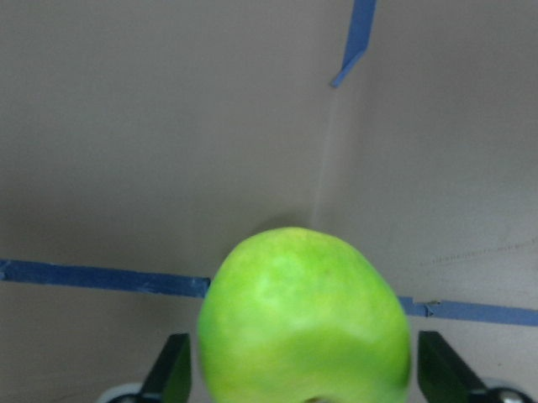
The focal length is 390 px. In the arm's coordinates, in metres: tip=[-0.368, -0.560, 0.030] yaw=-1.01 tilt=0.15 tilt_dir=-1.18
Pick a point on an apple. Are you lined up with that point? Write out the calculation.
Apple: at (301, 323)
Going straight down, the gripper lands at: (301, 342)
Offset right in the image ≈ -0.004 m
Offset up in the image ≈ 0.017 m
Image right, in the arm's axes = (cos(yaw), sin(yaw)) = (cos(-1.01), sin(-1.01)) = (0.532, -0.847)
Image up, in the arm's axes = (-sin(yaw), cos(yaw)) = (0.847, 0.532)
Move = offset right × image right + offset up × image up = -0.004 × (0.532, -0.847) + 0.017 × (0.847, 0.532) = (0.012, 0.012) m
Target = tip + move = (-0.368, -0.560) + (0.012, 0.012) = (-0.356, -0.548) m
Distance to move = √(0.012² + 0.012²) = 0.017 m
Lined up (within 0.02 m)? 0.017 < 0.02, so yes
